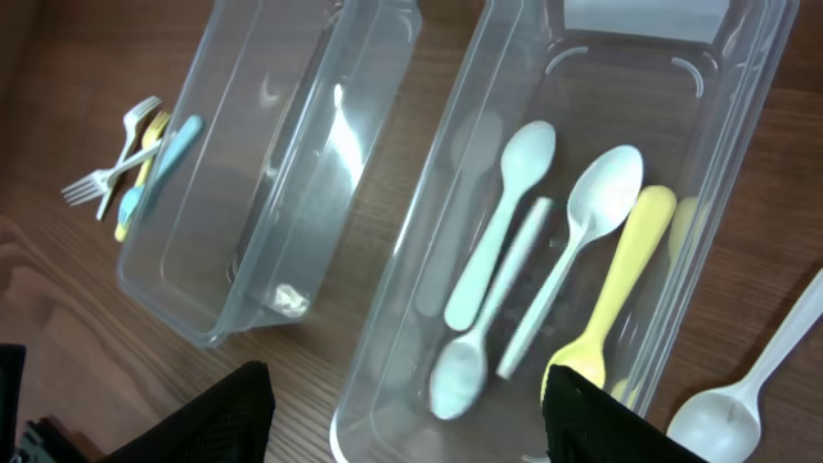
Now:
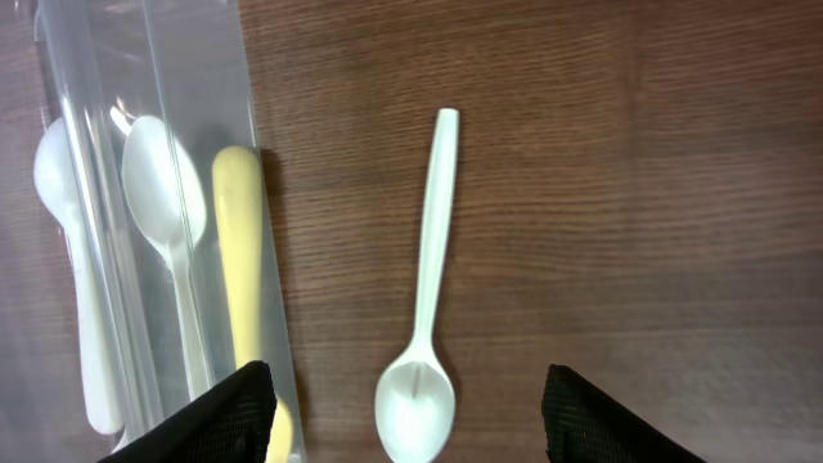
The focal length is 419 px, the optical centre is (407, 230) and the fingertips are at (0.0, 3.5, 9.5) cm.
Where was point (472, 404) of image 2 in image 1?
[769, 458]
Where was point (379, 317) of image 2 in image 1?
[713, 351]
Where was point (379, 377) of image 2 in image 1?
[689, 395]
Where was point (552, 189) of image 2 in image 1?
out of view
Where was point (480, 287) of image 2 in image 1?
[819, 371]
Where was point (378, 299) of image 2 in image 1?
[720, 337]
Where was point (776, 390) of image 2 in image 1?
out of view
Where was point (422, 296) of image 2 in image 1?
[766, 355]
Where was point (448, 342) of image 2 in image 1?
[768, 399]
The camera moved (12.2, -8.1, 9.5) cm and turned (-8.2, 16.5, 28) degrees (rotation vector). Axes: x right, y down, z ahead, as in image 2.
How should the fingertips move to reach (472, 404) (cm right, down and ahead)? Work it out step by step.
In image 1: (769, 458)
Lens distortion: small
Corrected for the turn = (769, 458) rotated by (8.2, -16.5, -28) degrees = (626, 228)
Disparity in y = 228 - 404 = -176 px
Pixels from centre = 228 - 230 = -2 px
Depth = (focal length × move down - pixels from centre × move ahead) / disparity = (419 × (-8.1) - (-2) × 9.5) / (-176) = (-3393.9 - (-19)) / (-176) = -3374.9 / (-176) = 19.2 cm
Right of the camera = (x - centre x) × depth / focal length = (472 - 407) × 19.2 / 419 = 3.0 cm
Down from the camera = (y - centre y) × depth / focal length = (404 - 230) × 19.2 / 419 = 8.0 cm
From the fingertips = (right, down, depth) - fingertips = (3.0, 8.0, 19.2) - (0.0, 3.5, 9.5) = (3.0, 4.5, 9.7) cm
Between the fingers? no
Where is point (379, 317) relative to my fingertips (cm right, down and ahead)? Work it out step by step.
In image 1: (713, 351)
Lens distortion: small
Corrected for the turn = (713, 351) rotated by (8.2, -16.5, -28) degrees = (562, 171)
Disparity in x = 562 - 379 = 183 px
Pixels from centre = 562 - 407 = 155 px
Depth = (focal length × move right - pixels from centre × move ahead) / disparity = (419 × 12.2 - 155 × 9.5) / 183 = (5111.8 - 1472.5) / 183 = 3639.3 / 183 = 19.9 cm
Right of the camera = (x - centre x) × depth / focal length = (379 - 407) × 19.9 / 419 = -1.3 cm
Down from the camera = (y - centre y) × depth / focal length = (317 - 230) × 19.9 / 419 = 4.1 cm
From the fingertips = (right, down, depth) - fingertips = (-1.3, 4.1, 19.9) - (0.0, 3.5, 9.5) = (-1.3, 0.6, 10.4) cm
Between the fingers? no
